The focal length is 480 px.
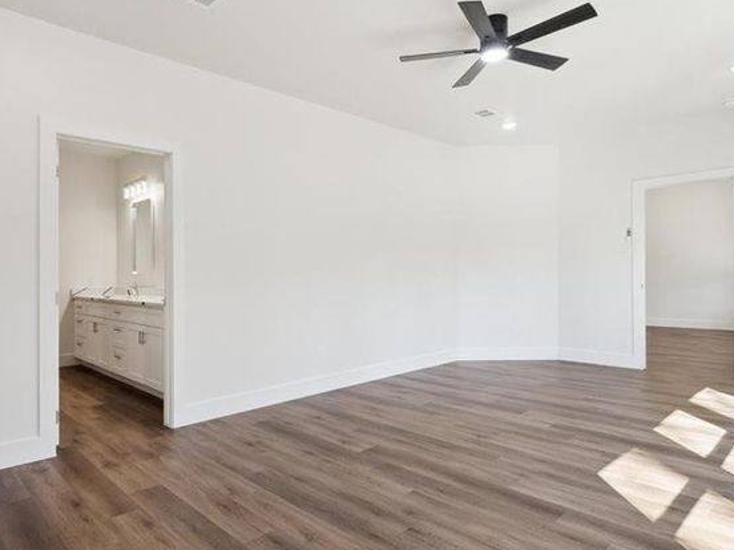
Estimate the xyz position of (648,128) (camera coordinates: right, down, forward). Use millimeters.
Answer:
(3228, -1696, 5933)

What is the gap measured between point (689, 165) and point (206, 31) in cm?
525

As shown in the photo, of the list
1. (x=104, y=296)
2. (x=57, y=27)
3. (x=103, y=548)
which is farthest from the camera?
(x=104, y=296)

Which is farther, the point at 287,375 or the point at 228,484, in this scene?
the point at 287,375

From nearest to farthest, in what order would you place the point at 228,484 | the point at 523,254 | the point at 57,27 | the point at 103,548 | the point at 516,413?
the point at 103,548
the point at 228,484
the point at 57,27
the point at 516,413
the point at 523,254

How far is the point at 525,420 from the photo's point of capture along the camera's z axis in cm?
386

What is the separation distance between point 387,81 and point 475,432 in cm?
297

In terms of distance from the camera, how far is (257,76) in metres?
4.02

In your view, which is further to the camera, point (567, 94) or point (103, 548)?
point (567, 94)

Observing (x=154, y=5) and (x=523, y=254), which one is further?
(x=523, y=254)

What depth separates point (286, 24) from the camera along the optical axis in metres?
3.22

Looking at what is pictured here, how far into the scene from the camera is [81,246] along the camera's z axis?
6036mm

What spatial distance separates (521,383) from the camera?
5.17m

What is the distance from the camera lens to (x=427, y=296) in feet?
20.1

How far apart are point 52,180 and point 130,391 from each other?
98.6 inches

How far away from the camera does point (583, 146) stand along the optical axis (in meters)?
6.42

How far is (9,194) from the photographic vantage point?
9.29ft

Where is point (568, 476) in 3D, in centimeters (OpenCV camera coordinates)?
(112, 114, 280)

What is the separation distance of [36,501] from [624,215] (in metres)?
6.40

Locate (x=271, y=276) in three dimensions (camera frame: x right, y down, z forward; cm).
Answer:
(-88, 2, 429)

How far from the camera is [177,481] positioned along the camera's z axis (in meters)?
2.62

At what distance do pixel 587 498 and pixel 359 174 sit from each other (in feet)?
12.1

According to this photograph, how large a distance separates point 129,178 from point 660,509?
629 cm
